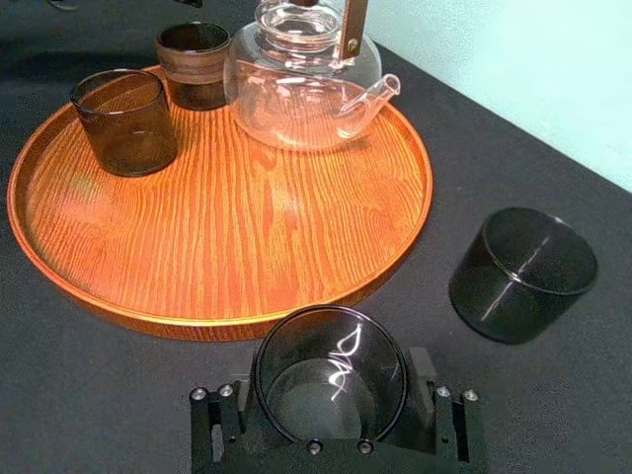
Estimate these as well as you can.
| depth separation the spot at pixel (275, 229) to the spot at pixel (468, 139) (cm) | 9.6 |
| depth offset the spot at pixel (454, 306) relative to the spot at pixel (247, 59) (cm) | -6.6 |
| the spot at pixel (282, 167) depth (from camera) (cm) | 33.7 |
